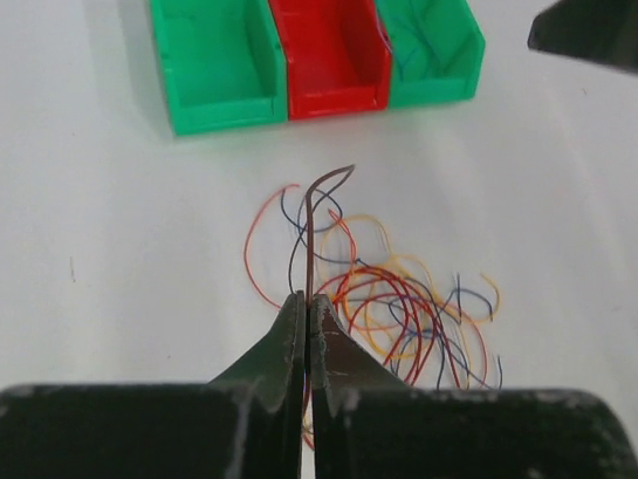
Tell me the distance from the viewpoint to pixel <388, 22>.
Answer: 0.610 meters.
Report the point-to-point distance between pixel <112, 232> and pixel <14, 16>.
Answer: 0.280 meters.
How far do you reckon pixel <116, 127> is from pixel <267, 49>?
Answer: 0.181 meters.
Measure how far pixel <0, 217> and pixel <388, 22> are from each other.
Answer: 0.510 meters.
